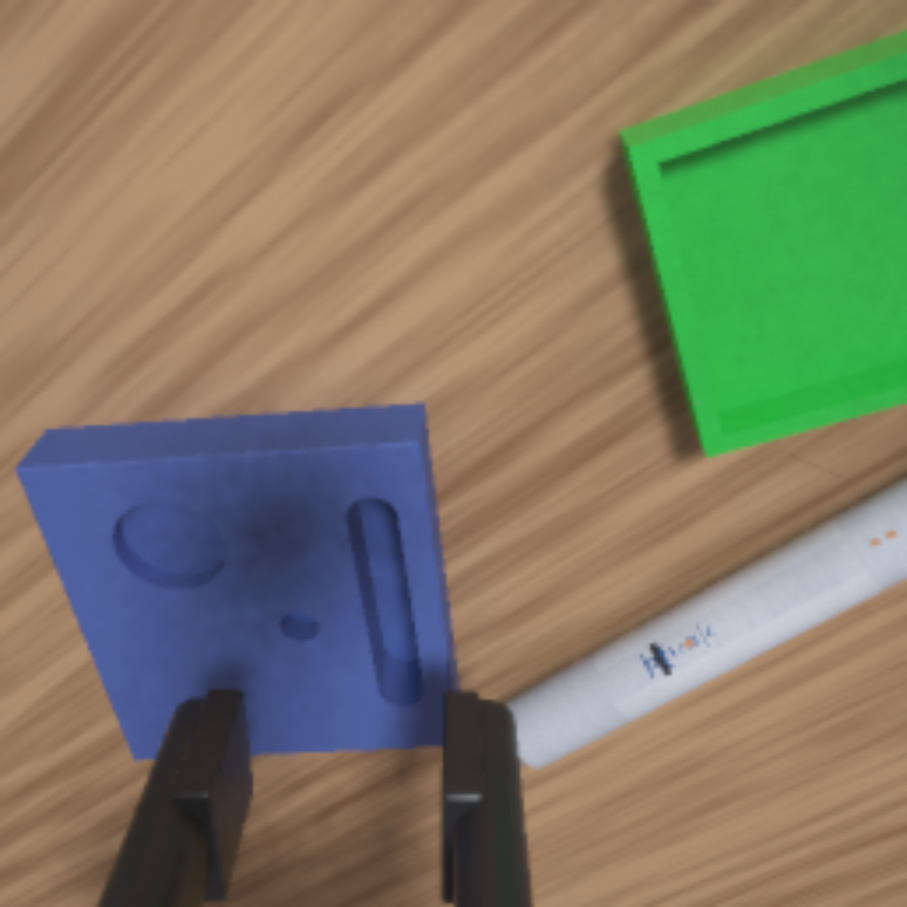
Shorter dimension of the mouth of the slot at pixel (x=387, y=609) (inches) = 0.4
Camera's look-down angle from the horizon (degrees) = 58
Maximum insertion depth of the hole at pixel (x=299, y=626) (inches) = 0.2
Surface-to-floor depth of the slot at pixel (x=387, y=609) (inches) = 0.5
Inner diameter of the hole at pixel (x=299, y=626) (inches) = 0.3
